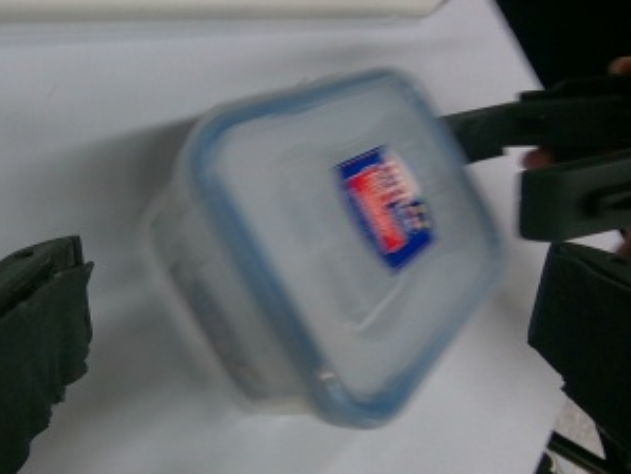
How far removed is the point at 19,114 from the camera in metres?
0.129

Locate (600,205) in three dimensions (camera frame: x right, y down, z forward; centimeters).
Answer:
(9.1, -1.0, 15.7)

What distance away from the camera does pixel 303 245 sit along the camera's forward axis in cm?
12.2

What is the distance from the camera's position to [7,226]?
117 millimetres

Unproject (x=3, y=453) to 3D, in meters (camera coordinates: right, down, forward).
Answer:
(-0.044, 0.030, 0.059)

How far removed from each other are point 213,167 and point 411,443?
146mm

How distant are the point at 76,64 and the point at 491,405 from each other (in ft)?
0.786

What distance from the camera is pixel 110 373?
0.123m

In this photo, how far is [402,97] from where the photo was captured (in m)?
0.180

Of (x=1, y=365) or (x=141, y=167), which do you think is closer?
(x=1, y=365)

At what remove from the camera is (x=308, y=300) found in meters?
0.117

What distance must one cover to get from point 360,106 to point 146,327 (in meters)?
0.102

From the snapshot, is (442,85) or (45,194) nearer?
(45,194)

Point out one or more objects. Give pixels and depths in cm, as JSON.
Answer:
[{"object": "box", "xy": [327, 251], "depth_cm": 12.7}]

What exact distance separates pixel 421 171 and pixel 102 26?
0.413 ft

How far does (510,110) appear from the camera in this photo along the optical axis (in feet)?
0.720

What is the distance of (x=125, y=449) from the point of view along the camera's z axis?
0.119 meters
